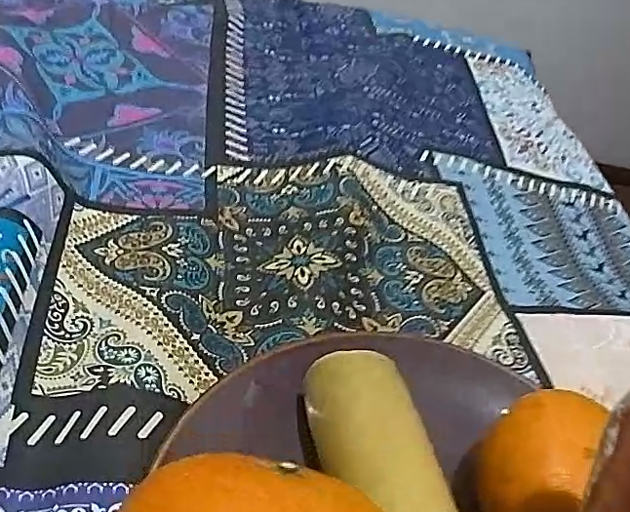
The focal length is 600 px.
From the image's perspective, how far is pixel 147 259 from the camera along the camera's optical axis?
265mm

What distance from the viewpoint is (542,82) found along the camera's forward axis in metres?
1.63

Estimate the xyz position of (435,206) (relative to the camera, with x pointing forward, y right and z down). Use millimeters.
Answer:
(359, 73, -32)

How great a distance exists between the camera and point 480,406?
22.8 cm

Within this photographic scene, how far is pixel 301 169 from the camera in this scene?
0.35 m

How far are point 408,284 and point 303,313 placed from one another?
67 mm

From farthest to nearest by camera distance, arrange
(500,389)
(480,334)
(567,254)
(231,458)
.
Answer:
(567,254) → (480,334) → (500,389) → (231,458)

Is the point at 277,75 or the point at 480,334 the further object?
the point at 277,75

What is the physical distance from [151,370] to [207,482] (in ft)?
0.40

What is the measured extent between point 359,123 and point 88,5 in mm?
230

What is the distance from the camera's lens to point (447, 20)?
1.39 m

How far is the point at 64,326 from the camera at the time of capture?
8.93 inches

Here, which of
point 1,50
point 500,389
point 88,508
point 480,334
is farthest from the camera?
point 1,50

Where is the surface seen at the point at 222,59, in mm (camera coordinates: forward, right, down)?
(433, -65, -151)

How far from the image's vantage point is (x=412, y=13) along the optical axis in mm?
1348

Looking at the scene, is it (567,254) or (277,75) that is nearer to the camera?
(567,254)

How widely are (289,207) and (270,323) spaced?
8.6cm

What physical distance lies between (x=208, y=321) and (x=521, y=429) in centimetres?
13.6

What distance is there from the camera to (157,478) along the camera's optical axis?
0.343ft

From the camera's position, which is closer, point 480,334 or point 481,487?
point 481,487

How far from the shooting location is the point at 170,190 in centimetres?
31.7

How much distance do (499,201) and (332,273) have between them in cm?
16.6

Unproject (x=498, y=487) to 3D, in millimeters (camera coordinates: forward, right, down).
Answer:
(179, 62, 72)
